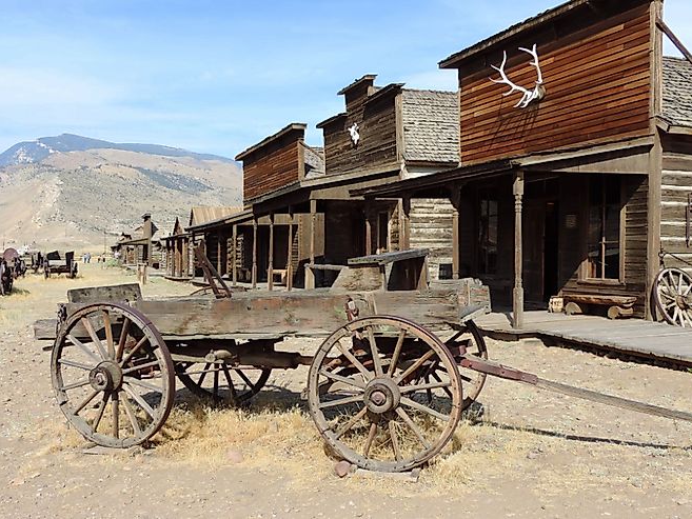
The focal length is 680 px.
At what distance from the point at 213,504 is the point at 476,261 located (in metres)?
11.6

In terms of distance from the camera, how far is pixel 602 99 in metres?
11.5

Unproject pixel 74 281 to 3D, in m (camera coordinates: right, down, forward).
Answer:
(-11.66, 0.95, 29.49)

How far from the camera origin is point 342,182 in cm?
1702

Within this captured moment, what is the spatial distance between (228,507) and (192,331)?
4.72 feet

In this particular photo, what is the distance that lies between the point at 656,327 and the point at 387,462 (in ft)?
23.2

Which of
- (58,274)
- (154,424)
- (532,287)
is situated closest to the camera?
(154,424)

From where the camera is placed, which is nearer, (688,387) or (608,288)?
(688,387)

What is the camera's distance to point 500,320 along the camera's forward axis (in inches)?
446

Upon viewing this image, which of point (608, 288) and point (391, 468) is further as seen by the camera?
point (608, 288)

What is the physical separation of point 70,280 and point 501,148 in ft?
73.8

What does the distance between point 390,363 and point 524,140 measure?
997 centimetres

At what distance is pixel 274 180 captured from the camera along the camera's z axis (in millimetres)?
25805

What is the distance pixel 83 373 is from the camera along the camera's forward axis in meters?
8.78

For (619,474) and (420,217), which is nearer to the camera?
(619,474)

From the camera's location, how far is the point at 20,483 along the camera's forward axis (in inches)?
184

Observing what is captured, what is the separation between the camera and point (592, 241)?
1184cm

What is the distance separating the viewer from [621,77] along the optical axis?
438 inches

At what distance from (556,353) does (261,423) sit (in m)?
5.26

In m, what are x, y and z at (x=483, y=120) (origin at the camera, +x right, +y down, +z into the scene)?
(3.01, -3.03, 14.81)

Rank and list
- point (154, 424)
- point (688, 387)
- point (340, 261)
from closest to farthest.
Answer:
1. point (154, 424)
2. point (688, 387)
3. point (340, 261)

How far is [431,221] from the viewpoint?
53.7 ft

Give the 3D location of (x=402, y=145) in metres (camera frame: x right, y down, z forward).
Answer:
(1.38, -2.77, 16.56)
